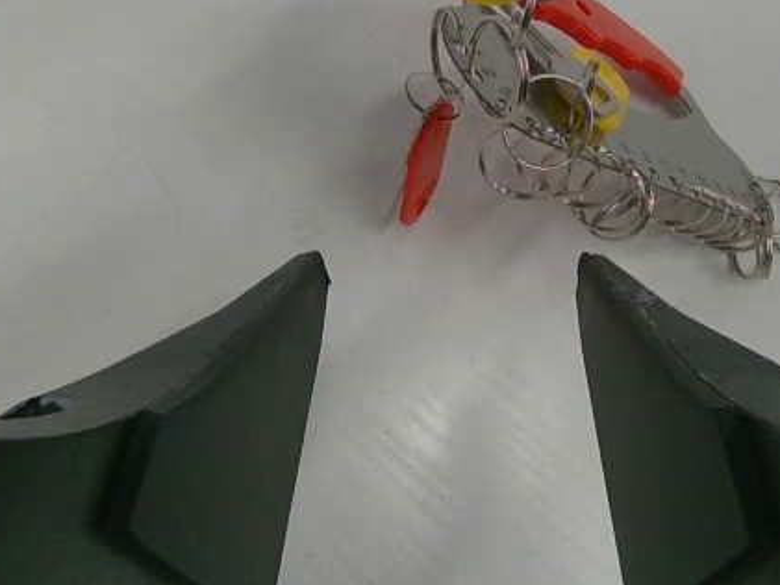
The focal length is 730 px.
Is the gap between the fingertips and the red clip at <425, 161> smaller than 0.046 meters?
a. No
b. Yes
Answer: a
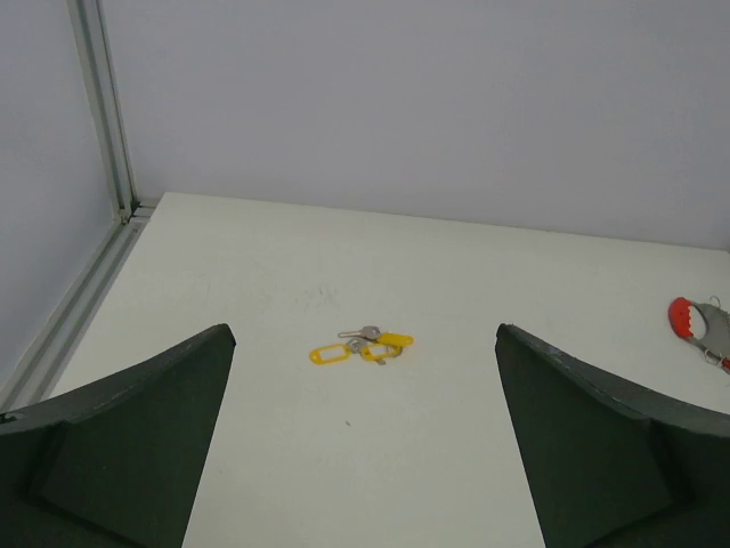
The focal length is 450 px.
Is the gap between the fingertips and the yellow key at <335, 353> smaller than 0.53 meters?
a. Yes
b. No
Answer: a
